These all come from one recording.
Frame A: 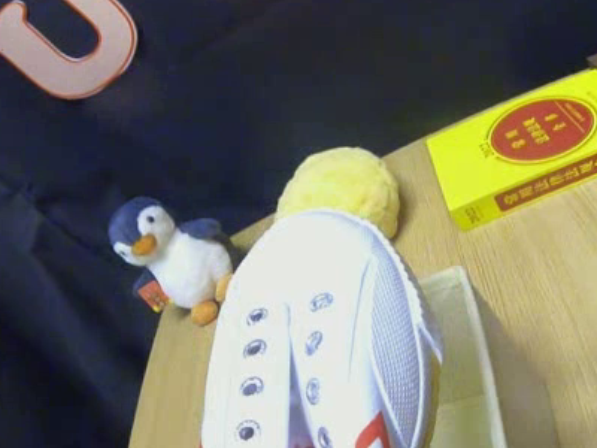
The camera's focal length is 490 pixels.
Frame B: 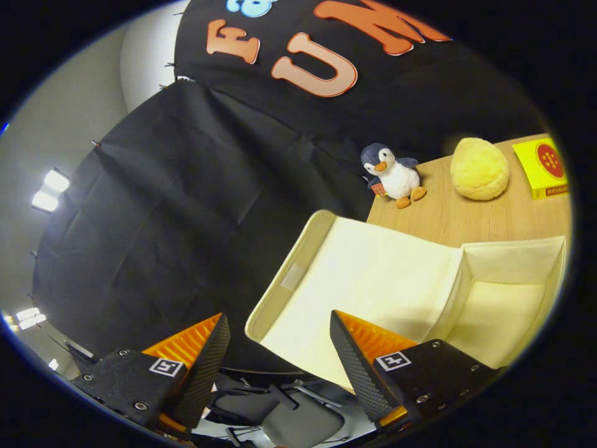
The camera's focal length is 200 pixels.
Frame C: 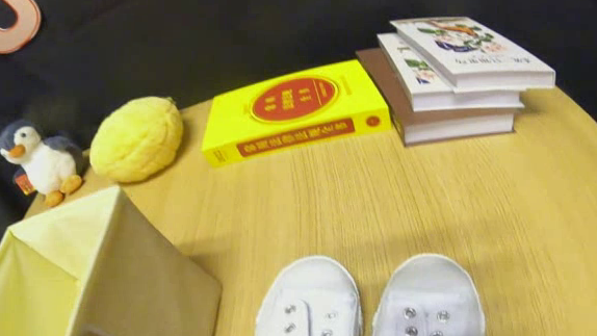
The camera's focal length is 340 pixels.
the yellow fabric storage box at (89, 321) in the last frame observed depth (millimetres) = 128
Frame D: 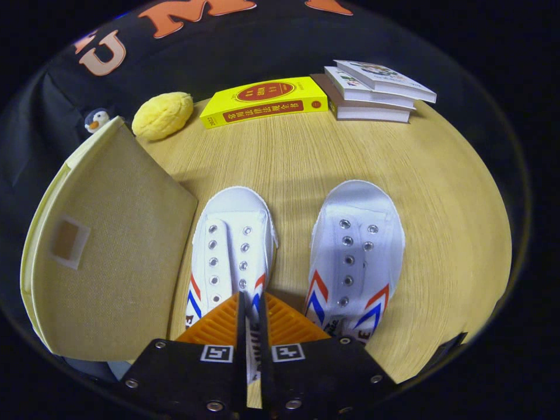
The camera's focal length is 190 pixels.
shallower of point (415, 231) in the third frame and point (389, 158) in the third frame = point (415, 231) in the third frame
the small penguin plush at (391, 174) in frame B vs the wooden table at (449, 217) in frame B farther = small penguin plush
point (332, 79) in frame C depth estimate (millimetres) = 445
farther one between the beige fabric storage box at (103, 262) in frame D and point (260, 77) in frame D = point (260, 77) in frame D
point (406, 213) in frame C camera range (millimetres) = 295
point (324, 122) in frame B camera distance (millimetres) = 717
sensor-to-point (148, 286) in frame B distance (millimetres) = 491
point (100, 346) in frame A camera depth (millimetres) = 911
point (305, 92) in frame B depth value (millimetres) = 608
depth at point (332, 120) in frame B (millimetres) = 687
